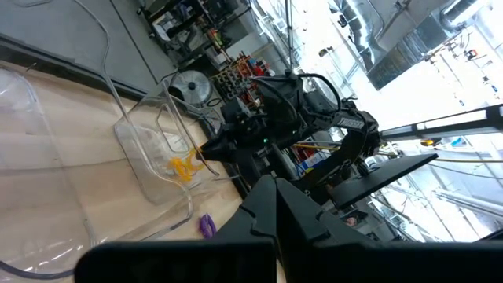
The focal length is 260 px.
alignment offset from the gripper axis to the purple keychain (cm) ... 9.3 to the left, 22.9 down
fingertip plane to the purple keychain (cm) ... 27.1
